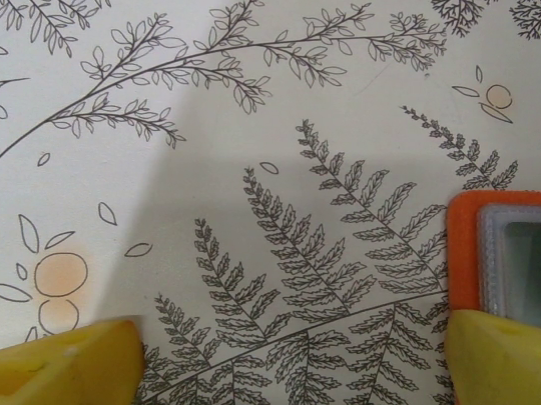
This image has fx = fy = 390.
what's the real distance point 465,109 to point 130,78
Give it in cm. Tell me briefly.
Roughly 9 centimeters in a straight line.

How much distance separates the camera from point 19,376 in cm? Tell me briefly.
Maybe 7 centimeters.

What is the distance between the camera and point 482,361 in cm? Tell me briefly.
Maybe 7 centimeters.

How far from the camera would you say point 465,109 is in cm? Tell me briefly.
It's about 11 centimeters away.

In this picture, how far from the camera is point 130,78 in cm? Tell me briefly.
The camera is 11 centimeters from point 130,78.

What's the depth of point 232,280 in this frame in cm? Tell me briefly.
The camera is 10 centimeters from point 232,280.

